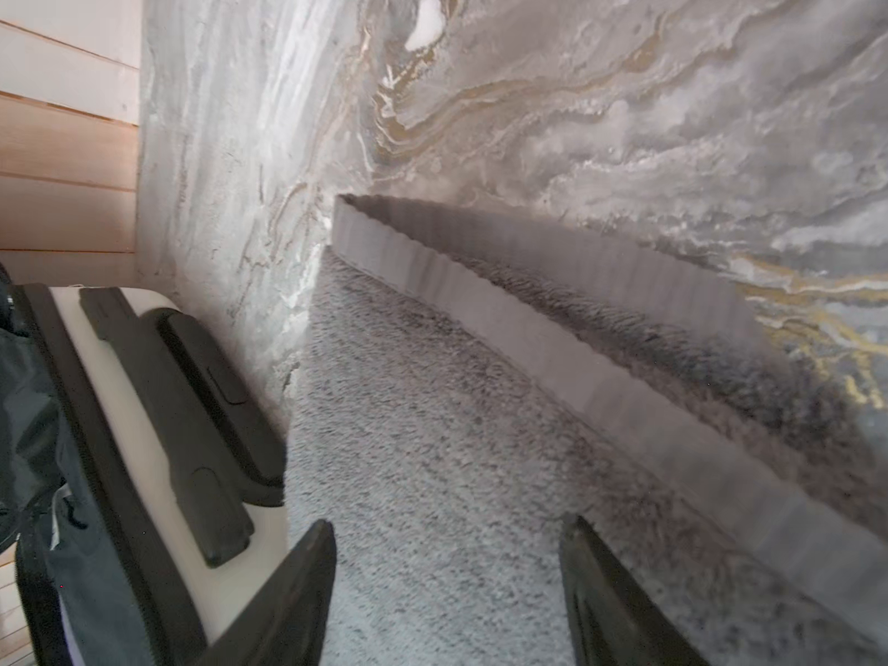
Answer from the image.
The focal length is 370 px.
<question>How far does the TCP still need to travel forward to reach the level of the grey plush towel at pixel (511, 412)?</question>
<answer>2.9cm</answer>
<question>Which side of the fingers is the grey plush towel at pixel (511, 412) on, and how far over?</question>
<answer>Right: 2.2cm</answer>
